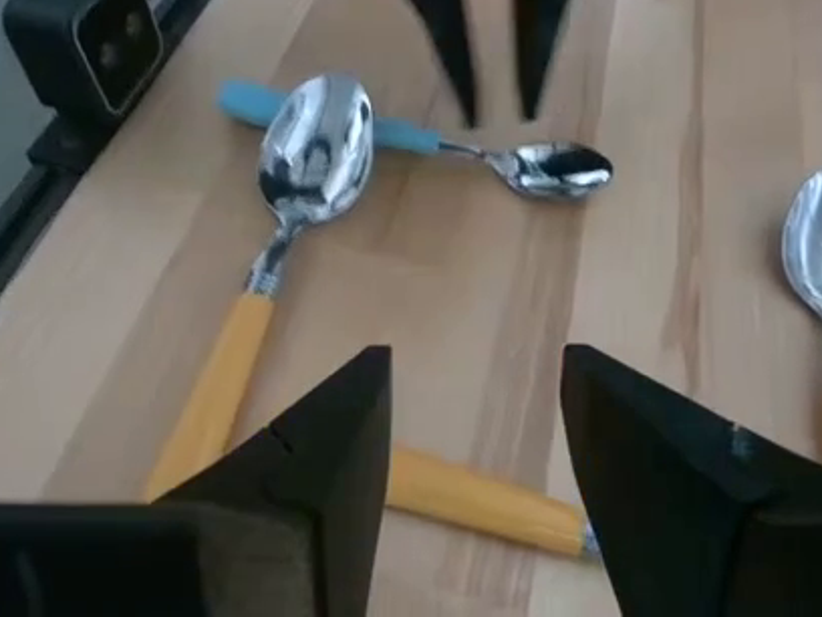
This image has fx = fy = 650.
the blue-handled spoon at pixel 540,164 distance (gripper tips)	15.7 centimeters
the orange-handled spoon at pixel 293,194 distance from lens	23.0 centimeters
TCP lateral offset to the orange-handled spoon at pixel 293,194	5.5 centimeters to the left
